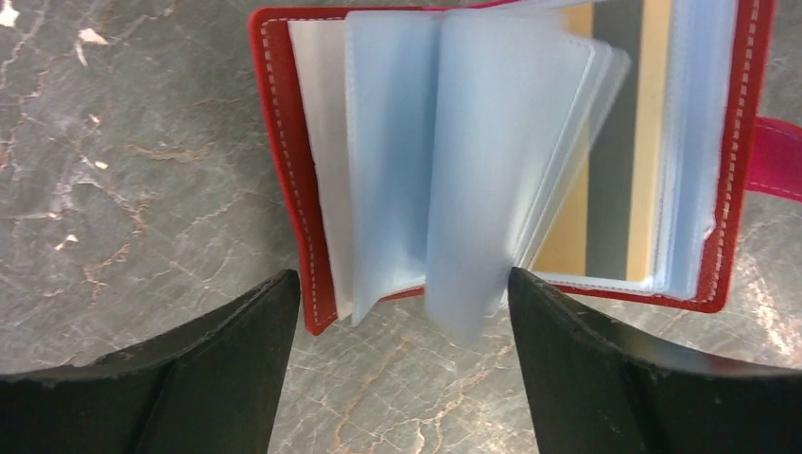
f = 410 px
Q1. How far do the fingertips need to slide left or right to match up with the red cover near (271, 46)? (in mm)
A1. Maybe 33 mm to the left.

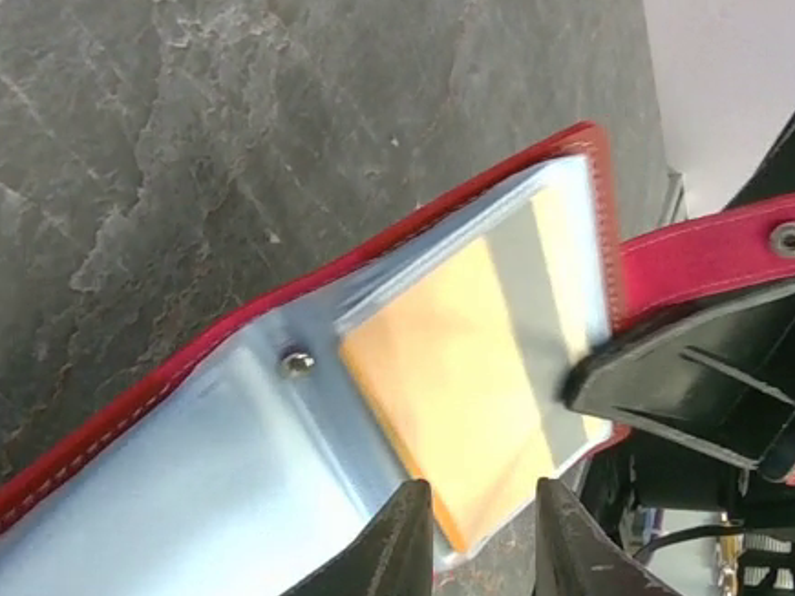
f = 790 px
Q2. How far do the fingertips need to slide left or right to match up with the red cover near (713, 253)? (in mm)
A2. Maybe 56 mm to the right.

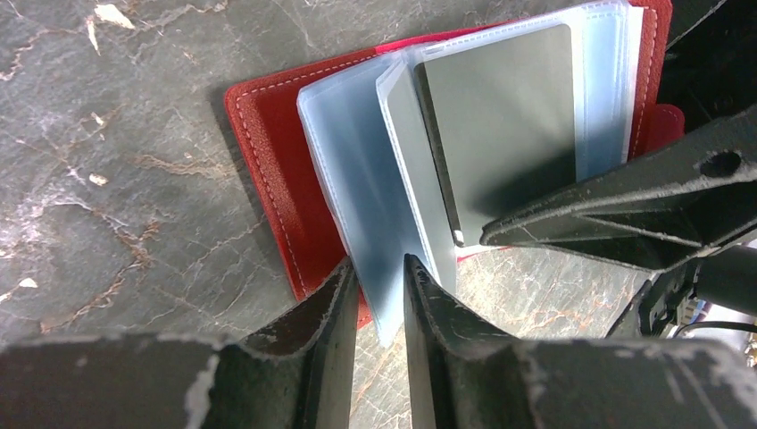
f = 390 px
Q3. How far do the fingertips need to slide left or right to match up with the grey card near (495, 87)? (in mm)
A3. Maybe 41 mm to the right.

